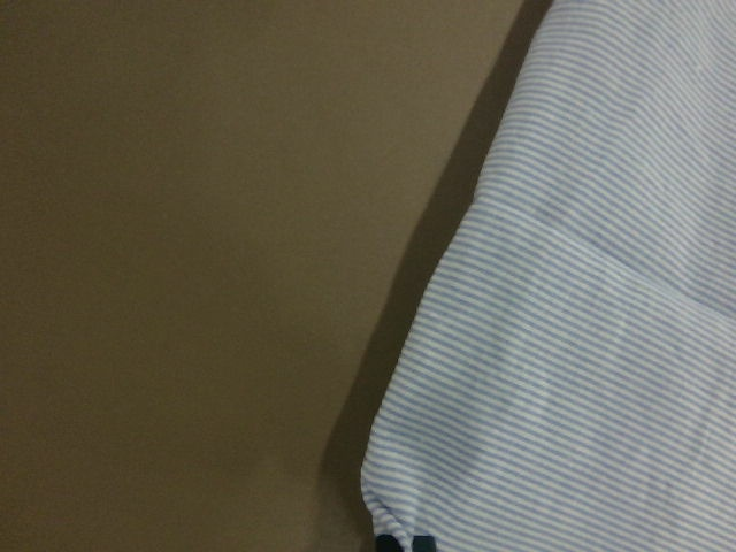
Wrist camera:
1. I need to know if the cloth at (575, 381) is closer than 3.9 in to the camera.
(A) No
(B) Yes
(A) No
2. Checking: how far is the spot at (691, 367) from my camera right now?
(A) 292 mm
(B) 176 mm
(B) 176 mm
